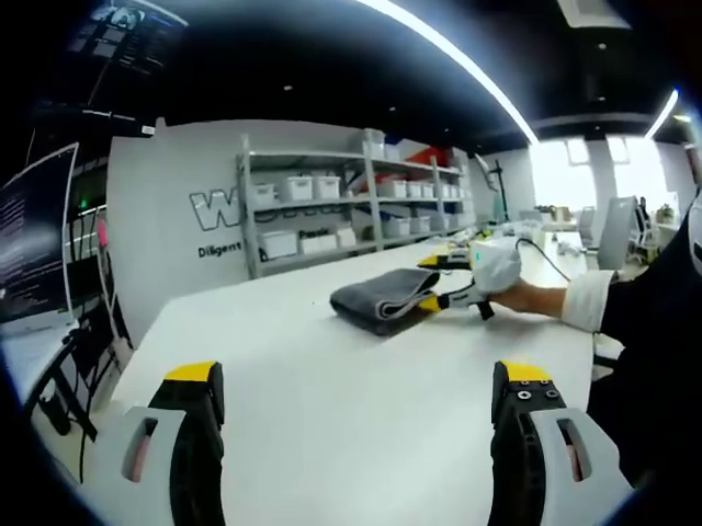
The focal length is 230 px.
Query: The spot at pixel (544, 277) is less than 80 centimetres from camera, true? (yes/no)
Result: Yes.
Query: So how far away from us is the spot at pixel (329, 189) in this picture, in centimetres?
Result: 250.4 centimetres.
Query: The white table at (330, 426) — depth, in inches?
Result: 7.3 inches.
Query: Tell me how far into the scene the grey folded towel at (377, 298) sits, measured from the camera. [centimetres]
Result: 38.2 centimetres.
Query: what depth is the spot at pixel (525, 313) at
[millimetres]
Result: 331 millimetres.
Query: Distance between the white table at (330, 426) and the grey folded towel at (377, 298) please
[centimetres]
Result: 23.0 centimetres.
